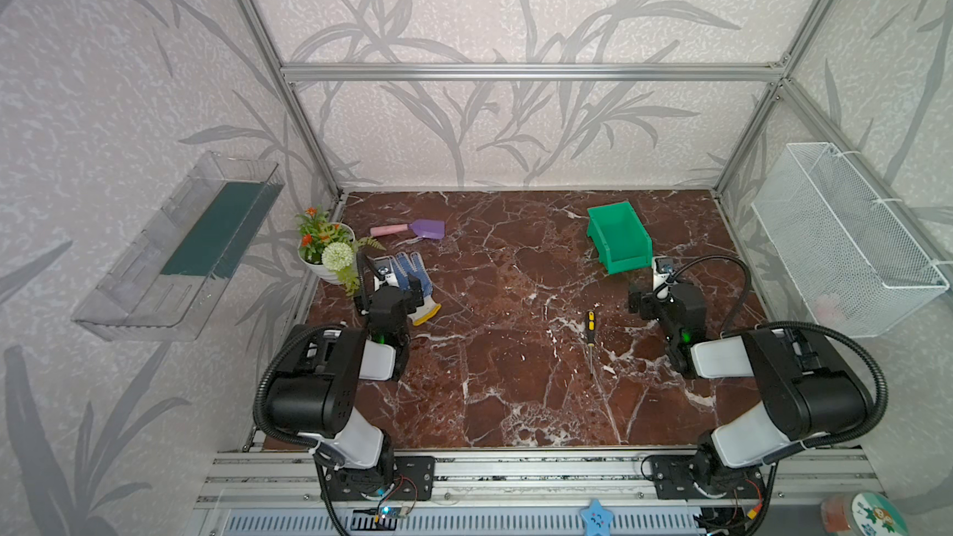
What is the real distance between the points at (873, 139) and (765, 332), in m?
0.527
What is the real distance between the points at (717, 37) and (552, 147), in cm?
47.7
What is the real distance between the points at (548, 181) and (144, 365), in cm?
99.9
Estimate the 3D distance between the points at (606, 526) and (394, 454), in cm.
38.7
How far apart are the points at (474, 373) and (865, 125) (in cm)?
92.6
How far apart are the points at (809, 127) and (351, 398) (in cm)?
102.4
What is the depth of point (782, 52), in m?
0.945
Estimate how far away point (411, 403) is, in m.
0.843
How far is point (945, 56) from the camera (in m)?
0.636
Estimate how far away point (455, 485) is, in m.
0.748
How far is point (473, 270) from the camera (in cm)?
105.5
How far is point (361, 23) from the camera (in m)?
0.894
